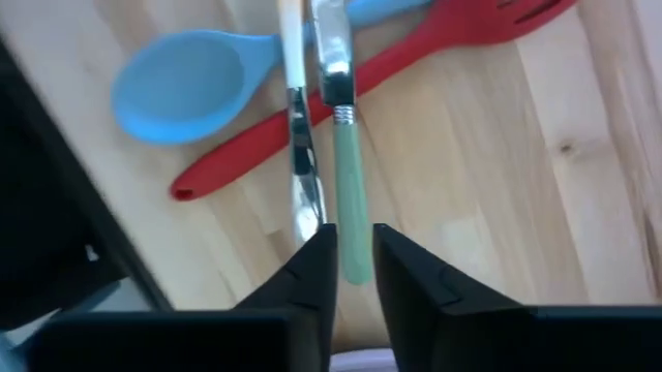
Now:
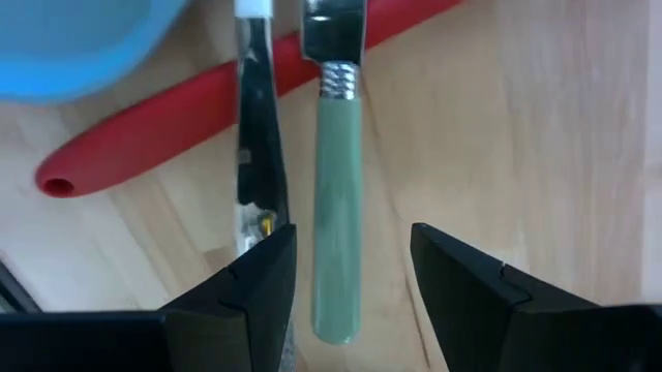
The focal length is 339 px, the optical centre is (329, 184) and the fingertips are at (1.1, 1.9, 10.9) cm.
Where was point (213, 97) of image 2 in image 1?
[273, 131]
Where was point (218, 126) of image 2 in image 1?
[276, 148]
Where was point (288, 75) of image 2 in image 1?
[317, 114]
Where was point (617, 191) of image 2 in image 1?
[534, 168]
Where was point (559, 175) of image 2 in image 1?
[493, 162]
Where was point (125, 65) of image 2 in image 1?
[222, 122]
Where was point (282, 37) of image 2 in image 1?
[312, 94]
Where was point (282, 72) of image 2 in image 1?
[314, 113]
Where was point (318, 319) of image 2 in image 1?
[347, 271]
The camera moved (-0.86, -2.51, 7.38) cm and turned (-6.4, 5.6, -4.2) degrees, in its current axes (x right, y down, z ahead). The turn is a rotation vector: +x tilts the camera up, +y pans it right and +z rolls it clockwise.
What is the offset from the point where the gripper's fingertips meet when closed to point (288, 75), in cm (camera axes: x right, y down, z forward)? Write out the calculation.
Same point in image 1: (317, 114)
Lens distortion: small
Without the rotation = (317, 114) rotated by (6.4, -5.6, 4.2) degrees = (290, 71)
Disparity in y = 71 - 75 = -4 px, too small to triangulate
Depth ≈ 10.3 cm
Right of the camera = (x - centre x) * depth / focal length = (288 - 329) * 10.3 / 339 = -1.2 cm
Down from the camera = (y - centre y) * depth / focal length = (75 - 184) * 10.3 / 339 = -3.3 cm
From the fingertips = (right, down, depth) - fingertips = (-1.2, -3.3, 10.3) - (1.1, 1.9, 10.9) = (-2.3, -5.2, -0.6) cm
Between the fingers? no
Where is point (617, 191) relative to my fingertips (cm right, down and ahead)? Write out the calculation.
Same point in image 1: (534, 168)
Lens distortion: small
Without the rotation = (534, 168) rotated by (6.4, -5.6, 4.2) degrees = (495, 145)
Disparity in x = 495 - 617 = -122 px
Pixels from centre = 495 - 329 = 166 px
Depth = (focal length * move right - pixels from centre * move ahead) / disparity = (339 * (-0.86) - 166 * 7.38) / (-122) = (-291.54 - 1225.08) / (-122) = -1516.62 / (-122) = 12.4 cm
Right of the camera ≈ 10.7 cm
Down from the camera ≈ 0.3 cm
From the fingertips = (right, down, depth) - fingertips = (10.7, 0.3, 12.4) - (1.1, 1.9, 10.9) = (9.6, -1.6, 1.5) cm
Between the fingers? no
